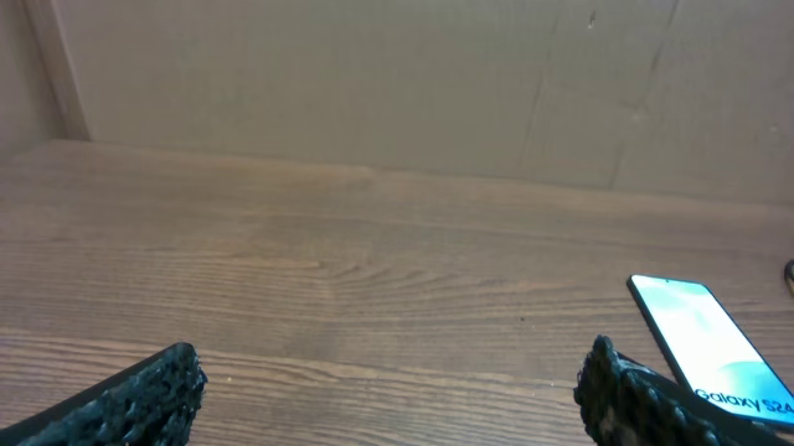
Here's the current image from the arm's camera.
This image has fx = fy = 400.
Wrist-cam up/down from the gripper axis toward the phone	down
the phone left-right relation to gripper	right
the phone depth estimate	31 centimeters
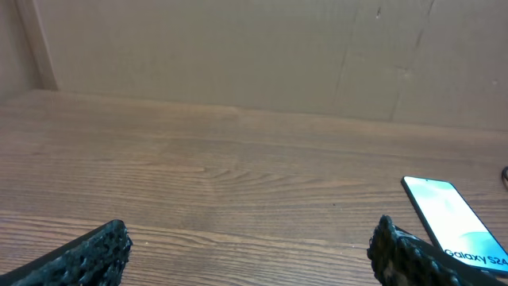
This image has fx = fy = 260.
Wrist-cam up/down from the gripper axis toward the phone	down
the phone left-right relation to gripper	right
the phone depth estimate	32 centimeters
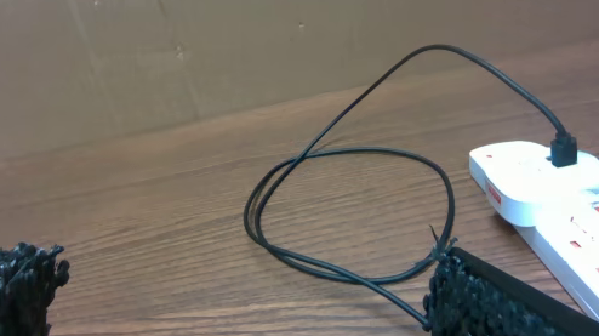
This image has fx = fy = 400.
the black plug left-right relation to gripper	right
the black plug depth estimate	26 centimeters
